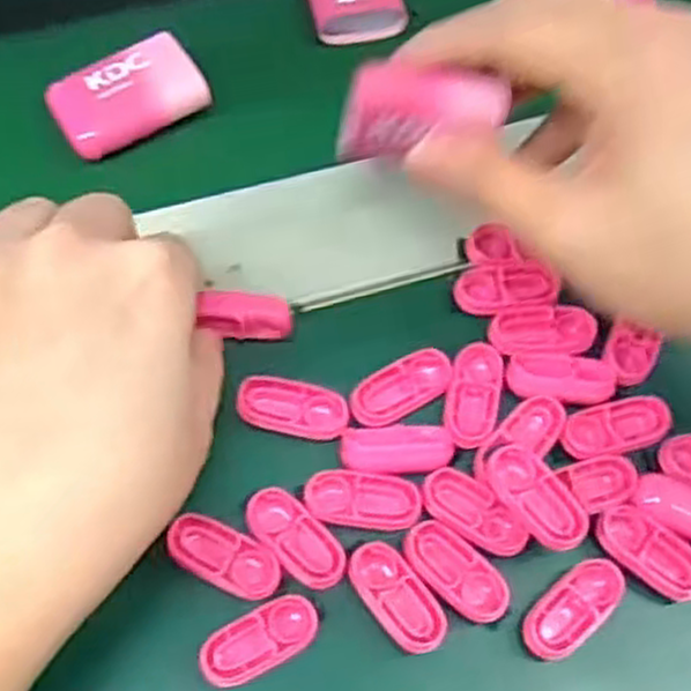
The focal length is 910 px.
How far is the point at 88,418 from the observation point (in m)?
0.200

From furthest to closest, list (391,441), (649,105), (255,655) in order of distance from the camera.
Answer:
(391,441)
(255,655)
(649,105)

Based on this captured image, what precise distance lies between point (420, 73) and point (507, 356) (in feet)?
0.300

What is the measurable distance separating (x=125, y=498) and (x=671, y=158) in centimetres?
15.3

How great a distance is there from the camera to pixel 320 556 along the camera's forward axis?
0.859 feet

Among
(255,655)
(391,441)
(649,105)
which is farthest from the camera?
(391,441)

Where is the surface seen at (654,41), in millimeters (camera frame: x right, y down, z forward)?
(73, -72, 221)

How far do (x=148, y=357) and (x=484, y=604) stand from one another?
0.397ft

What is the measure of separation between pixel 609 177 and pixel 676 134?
18 mm

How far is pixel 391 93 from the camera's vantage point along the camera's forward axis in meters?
0.258

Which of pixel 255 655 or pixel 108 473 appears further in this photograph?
pixel 255 655

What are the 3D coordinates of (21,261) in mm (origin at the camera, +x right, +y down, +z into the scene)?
(-74, -19, 210)

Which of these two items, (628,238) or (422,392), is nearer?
(628,238)

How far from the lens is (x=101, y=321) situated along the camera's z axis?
207 millimetres

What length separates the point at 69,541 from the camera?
7.56 inches

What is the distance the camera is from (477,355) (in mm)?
292

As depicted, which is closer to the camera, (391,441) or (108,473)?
(108,473)

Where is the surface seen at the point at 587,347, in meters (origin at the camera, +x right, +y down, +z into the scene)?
(0.079, 0.001, 0.300)

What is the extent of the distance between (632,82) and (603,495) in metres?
0.121

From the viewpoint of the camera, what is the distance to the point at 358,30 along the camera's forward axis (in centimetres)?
35.8

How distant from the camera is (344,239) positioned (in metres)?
0.327

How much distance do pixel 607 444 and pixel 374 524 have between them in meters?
0.077

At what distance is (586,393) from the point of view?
288mm
